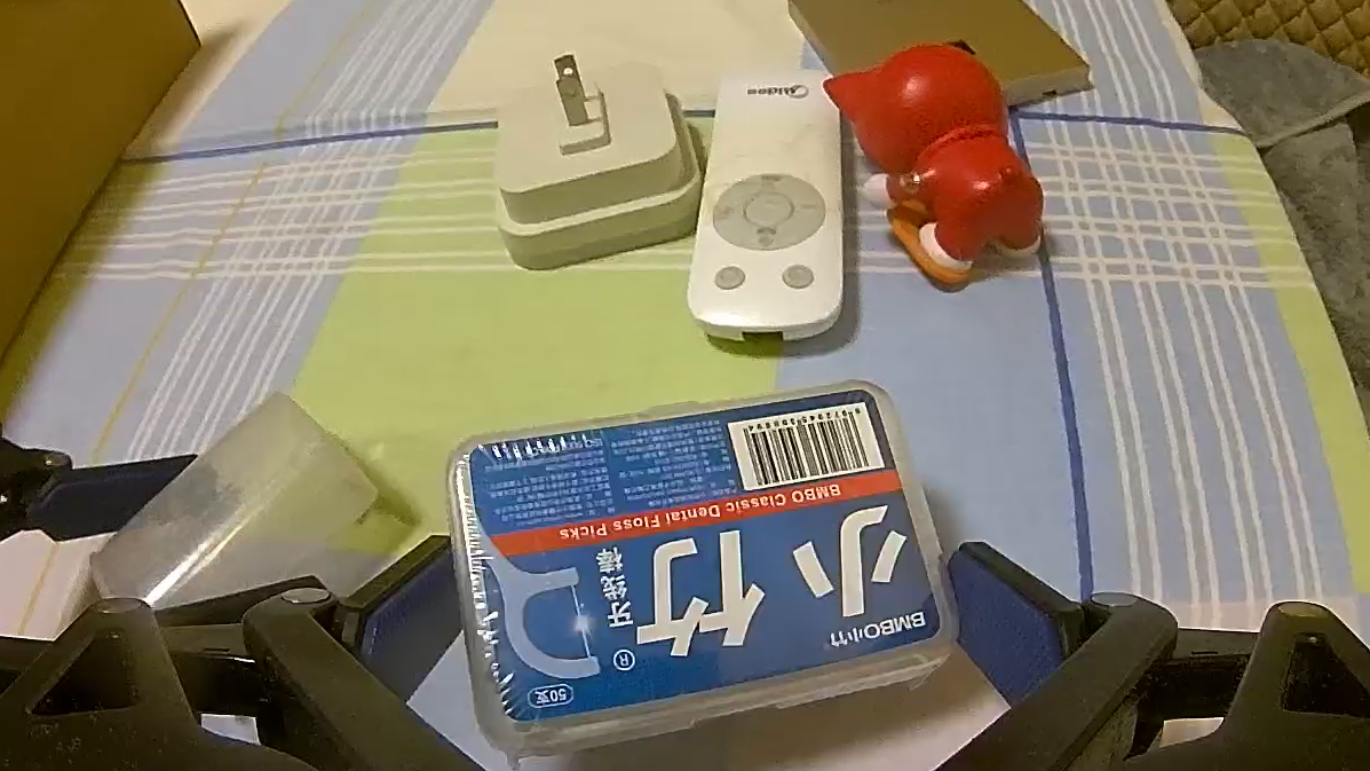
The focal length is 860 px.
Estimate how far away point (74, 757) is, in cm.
5.1
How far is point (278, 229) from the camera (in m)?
0.292
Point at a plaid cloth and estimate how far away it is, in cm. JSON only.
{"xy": [1170, 358], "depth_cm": 20.7}
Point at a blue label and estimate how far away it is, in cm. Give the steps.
Location: (701, 564)
Edges: (472, 588), (911, 516)
Size in the image = √((911 - 472)² + (588 - 516)²) = 445 px
Physical size ≈ 6.8 cm
Distance = focal length × physical size / size in the image = 860 × 6.8 / 445 = 13.1 cm
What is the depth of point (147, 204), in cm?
32.1
